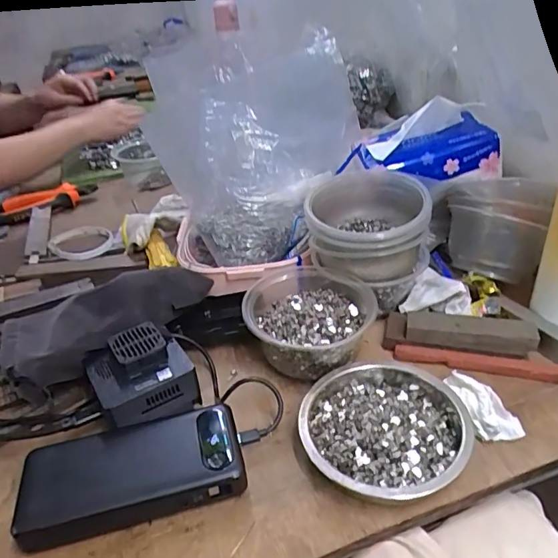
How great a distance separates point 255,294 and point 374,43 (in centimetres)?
47.2

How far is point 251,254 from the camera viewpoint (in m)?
0.53

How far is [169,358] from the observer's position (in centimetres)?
42.4

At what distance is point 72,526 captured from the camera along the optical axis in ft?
1.09

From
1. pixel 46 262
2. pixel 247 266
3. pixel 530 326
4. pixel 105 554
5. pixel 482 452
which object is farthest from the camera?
pixel 46 262

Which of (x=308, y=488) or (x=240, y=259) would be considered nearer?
(x=308, y=488)

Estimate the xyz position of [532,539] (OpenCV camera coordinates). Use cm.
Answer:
(18.1, 18.6, 35.7)

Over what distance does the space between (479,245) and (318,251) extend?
167mm

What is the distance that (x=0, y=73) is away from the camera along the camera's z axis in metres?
1.64

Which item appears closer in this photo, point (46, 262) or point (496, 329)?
point (496, 329)

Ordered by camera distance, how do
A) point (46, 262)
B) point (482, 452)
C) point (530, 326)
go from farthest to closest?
1. point (46, 262)
2. point (530, 326)
3. point (482, 452)

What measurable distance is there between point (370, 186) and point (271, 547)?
0.35 m

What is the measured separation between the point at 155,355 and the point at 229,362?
9.4cm

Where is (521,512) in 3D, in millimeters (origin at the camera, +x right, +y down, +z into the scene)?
(180, 174, 373)

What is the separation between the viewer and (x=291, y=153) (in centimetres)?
54.9

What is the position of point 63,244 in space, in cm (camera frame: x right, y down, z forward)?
(-28.7, -4.6, 66.6)

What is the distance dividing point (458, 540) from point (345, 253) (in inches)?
9.62

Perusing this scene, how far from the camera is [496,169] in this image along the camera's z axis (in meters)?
0.54

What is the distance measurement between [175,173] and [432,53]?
26.62 inches

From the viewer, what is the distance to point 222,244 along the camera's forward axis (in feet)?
1.75

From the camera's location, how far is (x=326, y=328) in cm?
43.0

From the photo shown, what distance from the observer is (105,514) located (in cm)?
33.4

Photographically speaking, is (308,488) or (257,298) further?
(257,298)
